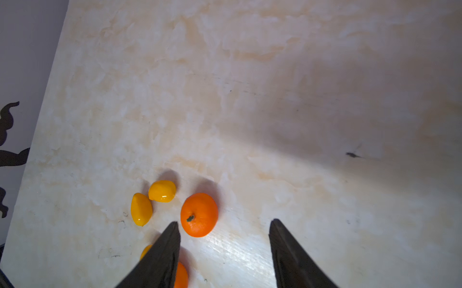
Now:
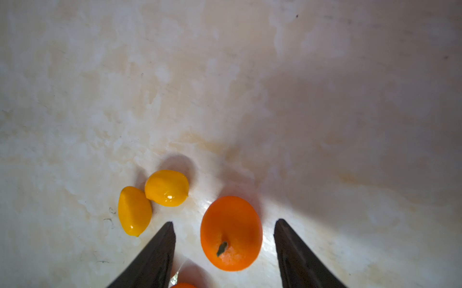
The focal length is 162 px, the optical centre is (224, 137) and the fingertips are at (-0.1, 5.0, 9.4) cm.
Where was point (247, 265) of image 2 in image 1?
[207, 232]
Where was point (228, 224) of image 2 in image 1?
[195, 206]
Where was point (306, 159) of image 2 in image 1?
[241, 167]
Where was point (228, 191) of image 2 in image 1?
[199, 190]
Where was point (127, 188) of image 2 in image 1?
[137, 193]
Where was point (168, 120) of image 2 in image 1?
[164, 149]
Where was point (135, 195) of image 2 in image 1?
[142, 198]
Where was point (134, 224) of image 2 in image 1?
[140, 216]
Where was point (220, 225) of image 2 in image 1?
[191, 206]
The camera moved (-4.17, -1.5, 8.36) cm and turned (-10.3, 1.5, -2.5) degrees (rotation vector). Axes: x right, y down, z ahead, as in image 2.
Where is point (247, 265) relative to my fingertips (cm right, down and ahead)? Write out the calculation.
Same point in image 1: (207, 232)
Lens distortion: small
Corrected for the turn = (207, 232) rotated by (10.3, -1.5, 2.5) degrees = (201, 196)
Shift in y = 196 − 265 = -69 px
Pixels from centre = 196 − 137 = 59 px
Depth = (focal length × move down − pixels from centre × move ahead) ÷ shift = (162 × (-1.5) − 59 × 8.36) ÷ (-69) = (-243 − 493.24) ÷ (-69) = -736.24 ÷ (-69) = 10.7 cm
Right of the camera ≈ 1.5 cm
Down from the camera ≈ 8.0 cm
Offset = (right, down, depth) − fingertips = (1.5, 8.0, 10.7) − (-0.1, 5.0, 9.4) = (1.6, 3.0, 1.3) cm
Would the fingertips close on that exact spot? no
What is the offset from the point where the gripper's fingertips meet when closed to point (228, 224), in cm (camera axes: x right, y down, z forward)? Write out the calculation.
Same point in image 1: (195, 206)
Lens distortion: small
Corrected for the turn = (195, 206) rotated by (10.3, -1.5, 2.5) degrees = (190, 173)
Shift in y = 173 − 224 = -51 px
Pixels from centre = 173 − 137 = 36 px
Depth = (focal length × move down − pixels from centre × move ahead) ÷ shift = (162 × (-1.5) − 36 × 8.36) ÷ (-51) = (-243 − 300.96) ÷ (-51) = -543.96 ÷ (-51) = 10.7 cm
Right of the camera ≈ 0.2 cm
Down from the camera ≈ 5.4 cm
Offset = (right, down, depth) − fingertips = (0.2, 5.4, 10.7) − (-0.1, 5.0, 9.4) = (0.3, 0.4, 1.3) cm
Would the fingertips close on that exact spot? maybe
